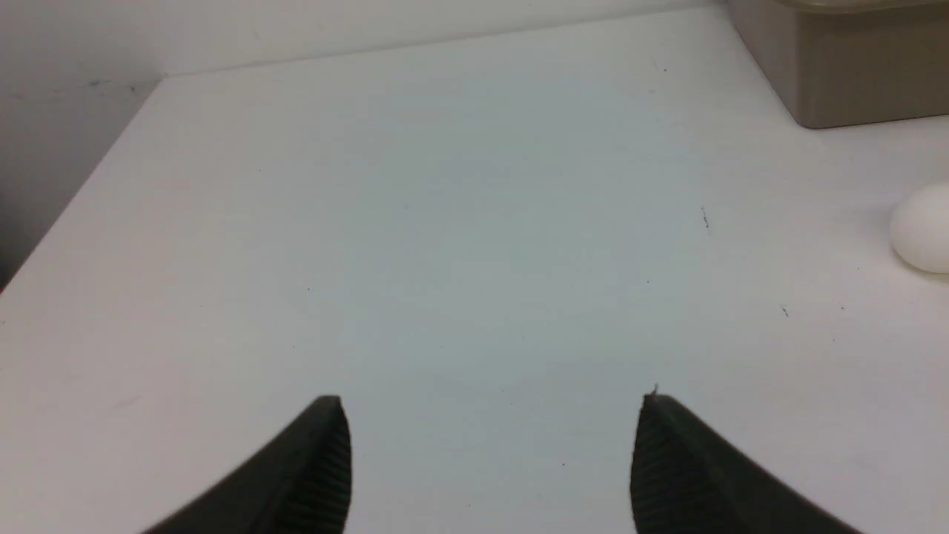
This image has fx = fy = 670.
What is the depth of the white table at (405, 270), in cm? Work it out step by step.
True size ~ 48.4 cm
Edges: (22, 270), (911, 270)
Size in the image = 911 - 22 = 889 px
Depth = focal length * true size / size in the image = 670 * 48.4 / 889 = 36.5 cm
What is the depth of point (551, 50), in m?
0.524
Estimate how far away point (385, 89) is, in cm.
51.2
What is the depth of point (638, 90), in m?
0.462
